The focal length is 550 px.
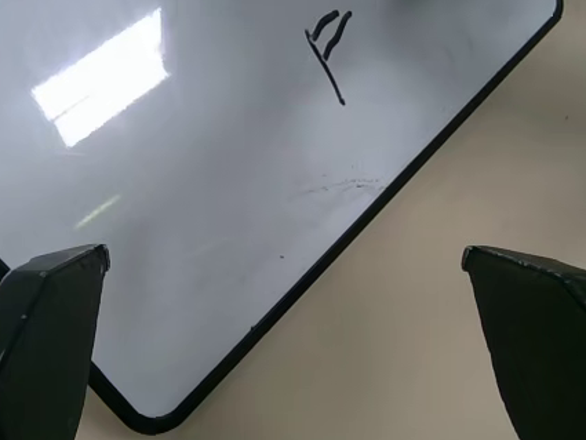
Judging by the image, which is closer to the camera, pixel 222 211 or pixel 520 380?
pixel 520 380

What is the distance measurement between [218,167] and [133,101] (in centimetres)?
2.9

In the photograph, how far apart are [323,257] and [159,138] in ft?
0.198

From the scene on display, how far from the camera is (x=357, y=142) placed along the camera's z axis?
0.579 ft

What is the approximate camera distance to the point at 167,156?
5.69 inches

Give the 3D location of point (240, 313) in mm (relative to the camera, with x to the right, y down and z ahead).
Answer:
(-15, 26, 152)

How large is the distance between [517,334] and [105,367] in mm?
94

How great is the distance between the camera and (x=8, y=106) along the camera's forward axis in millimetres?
125

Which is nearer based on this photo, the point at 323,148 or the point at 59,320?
the point at 59,320

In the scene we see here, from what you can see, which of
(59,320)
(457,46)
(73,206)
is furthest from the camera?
(457,46)

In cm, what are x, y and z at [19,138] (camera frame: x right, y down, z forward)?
(-6.6, -2.0, 12.5)

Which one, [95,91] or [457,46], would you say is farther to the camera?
[457,46]

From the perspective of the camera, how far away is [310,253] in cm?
16.5

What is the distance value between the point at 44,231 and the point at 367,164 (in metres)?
0.100

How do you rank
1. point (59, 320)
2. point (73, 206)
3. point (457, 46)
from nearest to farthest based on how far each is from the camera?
point (59, 320) → point (73, 206) → point (457, 46)

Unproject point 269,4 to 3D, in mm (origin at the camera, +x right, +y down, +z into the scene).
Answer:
(-7, -65, 164)

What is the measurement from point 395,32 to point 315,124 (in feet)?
0.157

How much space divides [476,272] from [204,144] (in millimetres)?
80

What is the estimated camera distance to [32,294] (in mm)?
69

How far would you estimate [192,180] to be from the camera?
0.484 feet

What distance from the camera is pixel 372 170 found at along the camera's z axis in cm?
17.9

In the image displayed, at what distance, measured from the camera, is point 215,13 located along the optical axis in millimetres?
155

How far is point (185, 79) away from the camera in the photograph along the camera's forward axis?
14.9 cm
